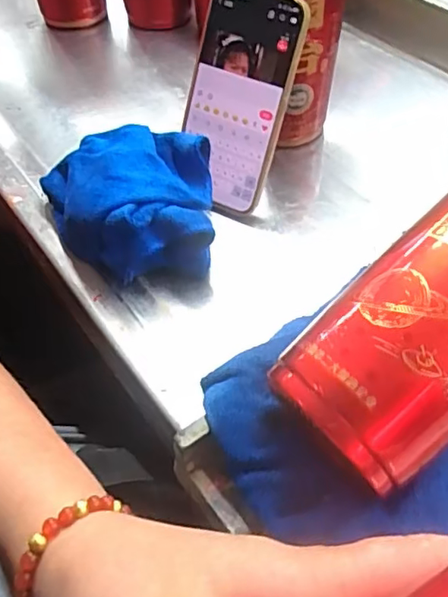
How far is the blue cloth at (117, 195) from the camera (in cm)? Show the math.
Opposite edges: (41, 186), (212, 186)
Actual span ≈ 12.4 cm
Span in pixels = 212 − 41 = 171 px
Focal length ≈ 560 px
Distance = focal length × actual span / span in pixels = 560 × 12.4 / 171 = 40.6 cm
